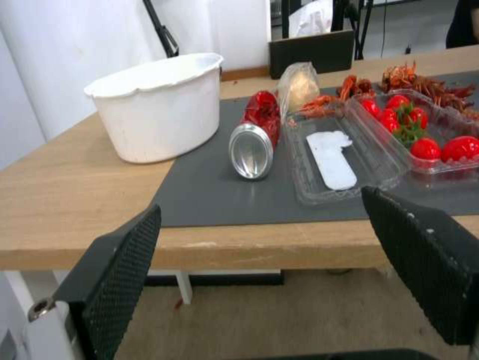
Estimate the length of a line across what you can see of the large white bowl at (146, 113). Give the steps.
Physical size ≈ 18.9 cm
Opposite edges: (104, 127), (219, 91)
Size in the image = sqrt((219 - 104)^2 + (127 - 91)^2) = 121 px
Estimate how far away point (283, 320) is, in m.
1.001
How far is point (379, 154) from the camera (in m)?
0.288
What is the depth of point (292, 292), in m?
1.104
